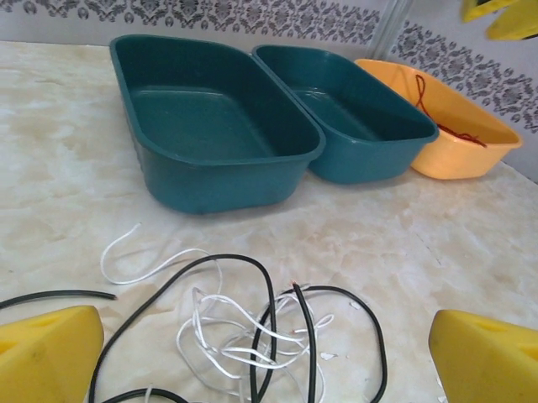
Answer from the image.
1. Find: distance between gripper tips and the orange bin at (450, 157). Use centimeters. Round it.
About 38 cm.
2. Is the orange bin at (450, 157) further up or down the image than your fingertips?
The orange bin at (450, 157) is further up in the image.
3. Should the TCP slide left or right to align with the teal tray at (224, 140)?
Pretty sure it's left.
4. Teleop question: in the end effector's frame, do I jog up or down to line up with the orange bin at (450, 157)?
Move the gripper down.
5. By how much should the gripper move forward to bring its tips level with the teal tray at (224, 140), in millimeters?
290 mm ahead.
